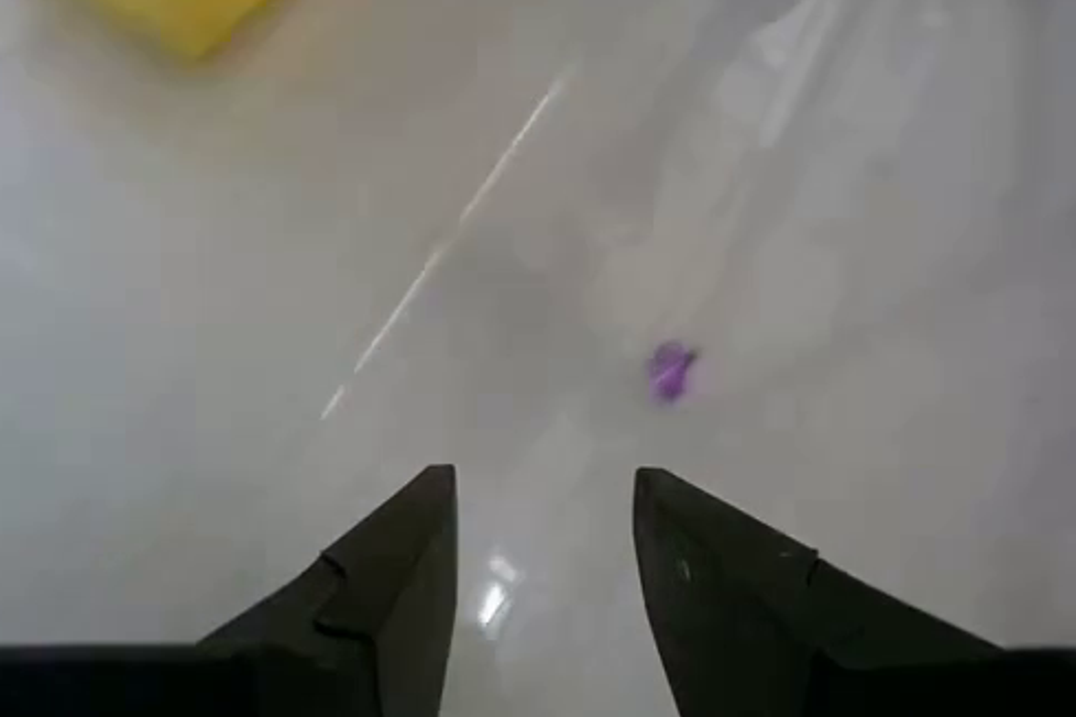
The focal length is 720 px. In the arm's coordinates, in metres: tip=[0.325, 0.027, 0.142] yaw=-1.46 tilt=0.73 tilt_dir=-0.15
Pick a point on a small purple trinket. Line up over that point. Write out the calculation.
Small purple trinket: pixel (676, 357)
Going straight down, the gripper lands at: (421, 576)
Gap right in the picture ≈ 0.101 m
Gap up in the picture ≈ 0.087 m
Picture right, in the arm's axes = (cos(yaw), sin(yaw)) = (cos(-1.46), sin(-1.46)) = (0.111, -0.994)
Picture up, in the arm's axes = (-sin(yaw), cos(yaw)) = (0.994, 0.111)
Move = gap right * picture right + gap up * picture up = 0.101 * (0.111, -0.994) + 0.087 * (0.994, 0.111) = (0.098, -0.091) m
Goal = tip + move = (0.325, 0.027) + (0.098, -0.091) = (0.423, -0.064) m
Distance to move = sqrt(0.098^2 + (-0.091)^2) = 0.134 m
Lined up to begin with (within 0.02 m)? 0.134 >= 0.02, so no
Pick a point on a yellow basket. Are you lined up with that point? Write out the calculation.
Yellow basket: pixel (181, 5)
Going straight down, the gripper lands at: (421, 576)
Gap right in the picture ≈ -0.097 m
Gap up in the picture ≈ 0.191 m
Picture right, in the arm's axes = (cos(yaw), sin(yaw)) = (cos(-1.46), sin(-1.46)) = (0.111, -0.994)
Picture up, in the arm's axes = (-sin(yaw), cos(yaw)) = (0.994, 0.111)
Move = gap right * picture right + gap up * picture up = -0.097 * (0.111, -0.994) + 0.191 * (0.994, 0.111) = (0.179, 0.118) m
Goal = tip + move = (0.325, 0.027) + (0.179, 0.118) = (0.504, 0.145) m
Distance to move = sqrt(0.179^2 + 0.118^2) = 0.214 m
Lined up (within 0.02 m)? 0.214 >= 0.02, so no
